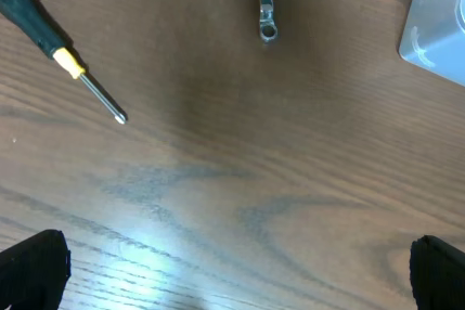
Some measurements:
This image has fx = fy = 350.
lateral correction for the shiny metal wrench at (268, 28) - right
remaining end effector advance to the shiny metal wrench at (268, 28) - 23.3 centimeters
